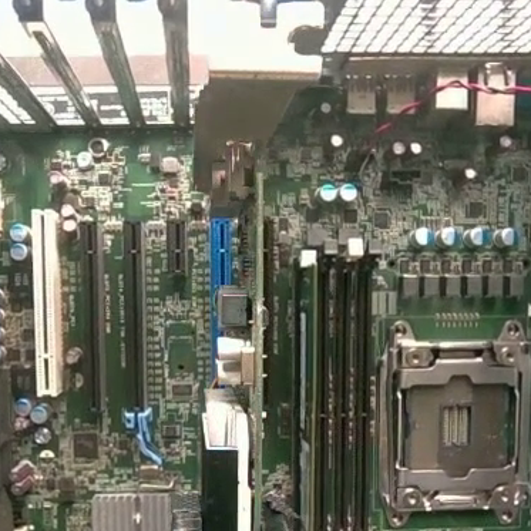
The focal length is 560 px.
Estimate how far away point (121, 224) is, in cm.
26.7
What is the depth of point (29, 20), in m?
0.158
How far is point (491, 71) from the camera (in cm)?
23.6
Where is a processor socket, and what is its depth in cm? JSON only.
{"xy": [454, 412], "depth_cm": 27.5}
